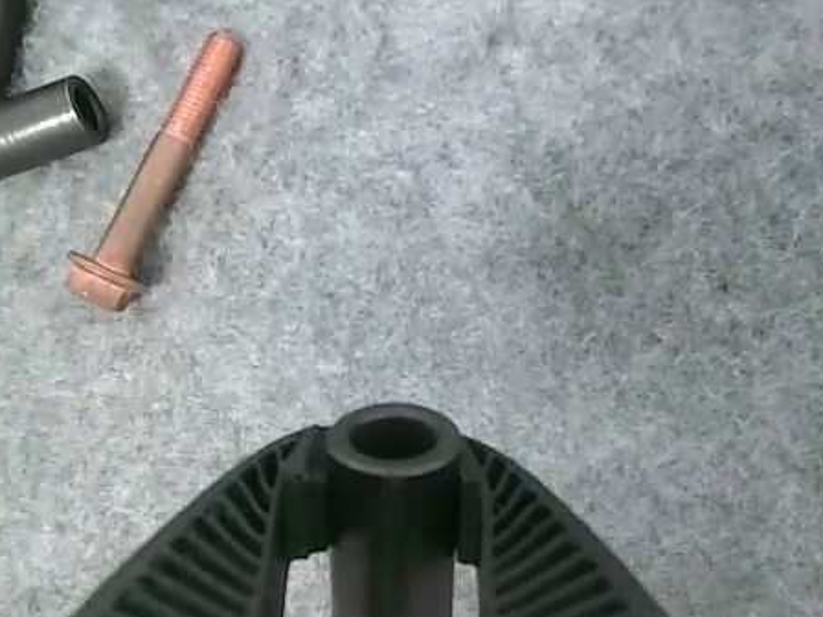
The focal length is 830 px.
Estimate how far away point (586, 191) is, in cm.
20.0
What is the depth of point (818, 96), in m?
0.192
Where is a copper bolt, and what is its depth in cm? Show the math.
Pixel: (101, 280)
Endpoints: (88, 299), (238, 64)
Size in the image = √((238 − 88)² + (299 − 64)²) = 279 px
Actual size ≈ 7.1 cm
Depth = focal length × actual size ÷ size in the image = 830 × 7.1 ÷ 279 = 21.1 cm
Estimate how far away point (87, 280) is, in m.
0.203
